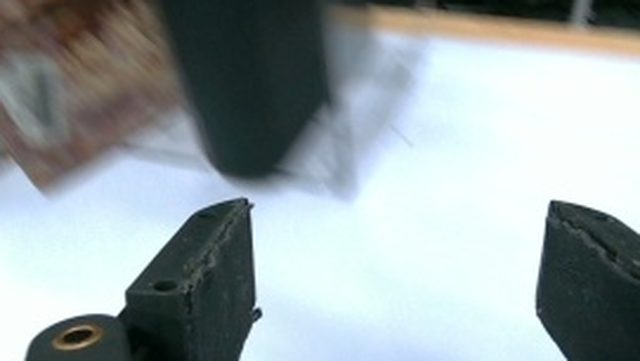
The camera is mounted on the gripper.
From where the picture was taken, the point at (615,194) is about 23cm away.
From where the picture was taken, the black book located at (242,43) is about 21cm away.
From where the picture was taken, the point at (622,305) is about 7cm away.
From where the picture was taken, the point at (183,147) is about 29cm away.
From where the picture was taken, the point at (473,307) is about 19cm away.
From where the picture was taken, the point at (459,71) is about 32cm away.
